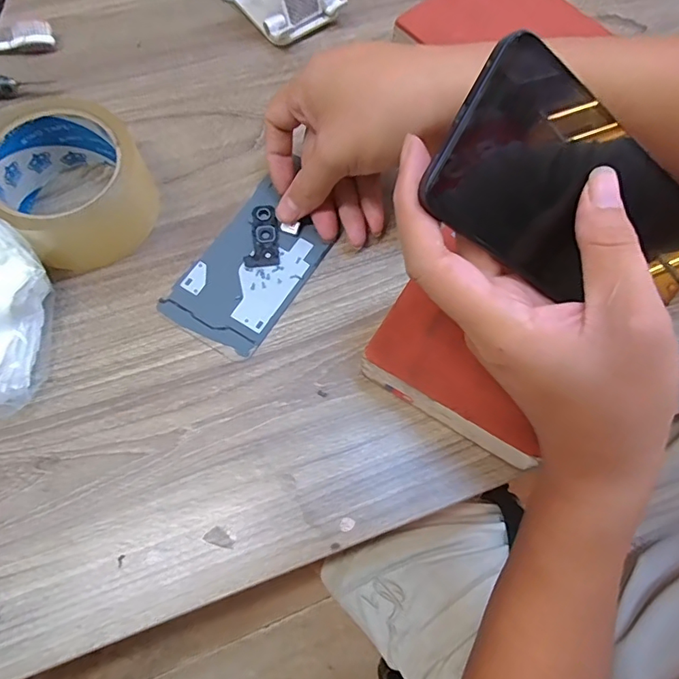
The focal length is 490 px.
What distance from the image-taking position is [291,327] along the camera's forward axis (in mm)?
325

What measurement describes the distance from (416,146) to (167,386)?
205 millimetres

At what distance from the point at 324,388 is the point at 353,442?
1.52 inches

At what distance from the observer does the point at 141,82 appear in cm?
39.6

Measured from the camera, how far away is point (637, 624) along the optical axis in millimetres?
324

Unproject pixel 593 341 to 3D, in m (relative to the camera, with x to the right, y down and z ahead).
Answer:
(0.103, 0.001, 0.195)

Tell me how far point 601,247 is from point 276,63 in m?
0.32

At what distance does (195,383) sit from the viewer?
311mm

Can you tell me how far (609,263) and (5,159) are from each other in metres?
0.36

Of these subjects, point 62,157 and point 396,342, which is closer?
point 396,342

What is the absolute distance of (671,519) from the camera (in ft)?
1.40

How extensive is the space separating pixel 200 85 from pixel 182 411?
25.9cm

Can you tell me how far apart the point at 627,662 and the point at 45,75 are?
0.60m

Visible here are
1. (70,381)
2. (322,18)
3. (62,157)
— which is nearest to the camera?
(70,381)

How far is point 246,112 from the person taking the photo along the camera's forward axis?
386 mm

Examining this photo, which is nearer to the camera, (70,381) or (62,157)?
(70,381)

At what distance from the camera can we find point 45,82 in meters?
0.39

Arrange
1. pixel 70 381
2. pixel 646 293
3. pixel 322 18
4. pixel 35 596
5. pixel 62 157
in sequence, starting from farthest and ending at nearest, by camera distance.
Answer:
pixel 322 18
pixel 62 157
pixel 70 381
pixel 35 596
pixel 646 293

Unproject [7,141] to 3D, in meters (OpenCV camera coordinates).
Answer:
(-0.208, -0.124, 0.322)

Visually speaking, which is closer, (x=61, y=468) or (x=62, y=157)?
(x=61, y=468)

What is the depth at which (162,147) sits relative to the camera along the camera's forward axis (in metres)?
0.37

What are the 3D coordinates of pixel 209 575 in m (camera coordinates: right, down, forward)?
(-0.072, 0.131, 0.271)

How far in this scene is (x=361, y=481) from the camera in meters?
0.29
